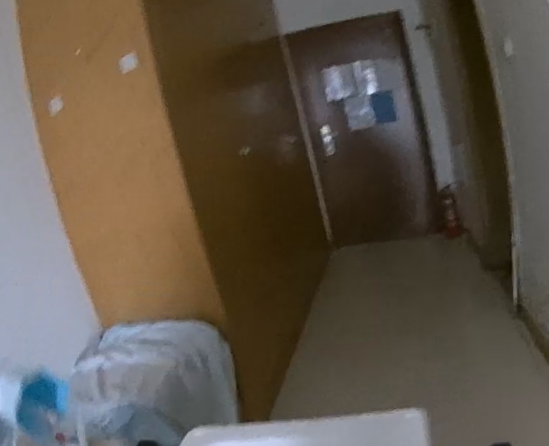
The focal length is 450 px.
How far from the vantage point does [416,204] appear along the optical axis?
377.4 centimetres

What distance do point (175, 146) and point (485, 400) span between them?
59.19 inches

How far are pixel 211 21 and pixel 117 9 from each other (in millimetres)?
729

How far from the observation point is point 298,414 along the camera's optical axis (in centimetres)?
175.0

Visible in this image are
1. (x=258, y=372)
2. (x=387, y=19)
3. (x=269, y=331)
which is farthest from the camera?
(x=387, y=19)

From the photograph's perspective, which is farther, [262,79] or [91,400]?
[262,79]

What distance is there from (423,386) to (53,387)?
1.841m

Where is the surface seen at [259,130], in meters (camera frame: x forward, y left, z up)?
(2.543, 0.094, 0.542)

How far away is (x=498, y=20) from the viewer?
1.540 metres

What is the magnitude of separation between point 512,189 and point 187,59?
1556 mm

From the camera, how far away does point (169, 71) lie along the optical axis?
1554mm

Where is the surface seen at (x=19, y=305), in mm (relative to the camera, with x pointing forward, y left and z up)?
(1364, 907, -237)

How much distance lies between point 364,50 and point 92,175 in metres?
2.776

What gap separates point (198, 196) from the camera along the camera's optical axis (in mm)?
1607

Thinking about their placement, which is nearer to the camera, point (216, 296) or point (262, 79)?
point (216, 296)

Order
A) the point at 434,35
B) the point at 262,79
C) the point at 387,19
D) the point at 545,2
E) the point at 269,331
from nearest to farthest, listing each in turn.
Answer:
the point at 545,2, the point at 269,331, the point at 262,79, the point at 434,35, the point at 387,19

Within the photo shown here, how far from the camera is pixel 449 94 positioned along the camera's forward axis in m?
3.049

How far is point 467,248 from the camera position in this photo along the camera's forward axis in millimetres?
3227

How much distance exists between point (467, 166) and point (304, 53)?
1.712 metres

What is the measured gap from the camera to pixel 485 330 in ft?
6.529

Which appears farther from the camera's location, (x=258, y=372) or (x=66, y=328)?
(x=258, y=372)

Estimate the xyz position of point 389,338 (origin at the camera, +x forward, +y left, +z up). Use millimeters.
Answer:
(2192, -596, -594)

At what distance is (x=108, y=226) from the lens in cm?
163.7
